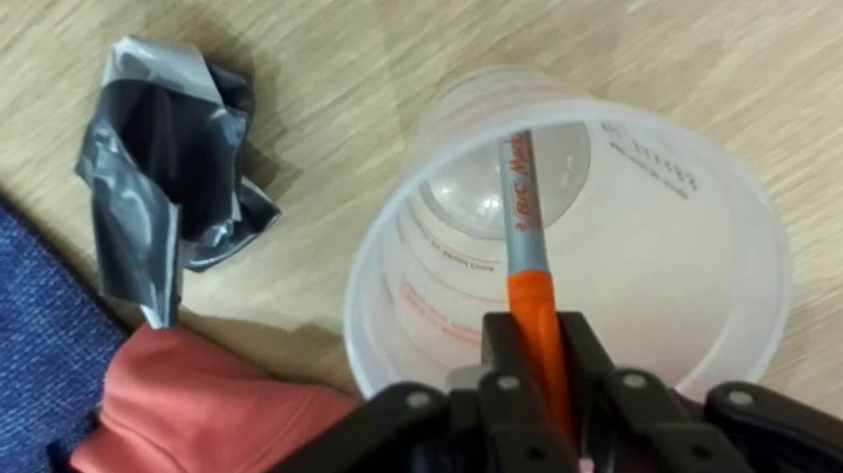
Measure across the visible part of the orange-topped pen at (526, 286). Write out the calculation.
True size ≈ 1.2 cm
Endpoints: (507, 290), (552, 283)
Size in the image = √((552 - 507)² + (290 - 283)²) = 46 px
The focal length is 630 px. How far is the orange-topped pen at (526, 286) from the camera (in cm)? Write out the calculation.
Distance = focal length × true size / size in the image = 630 × 1.2 / 46 = 16.4 cm
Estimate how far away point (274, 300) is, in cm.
25.6
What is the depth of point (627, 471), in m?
0.112
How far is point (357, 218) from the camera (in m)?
0.240
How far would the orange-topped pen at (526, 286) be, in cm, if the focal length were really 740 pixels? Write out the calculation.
Distance = focal length × true size / size in the image = 740 × 1.2 / 46 = 19.3 cm
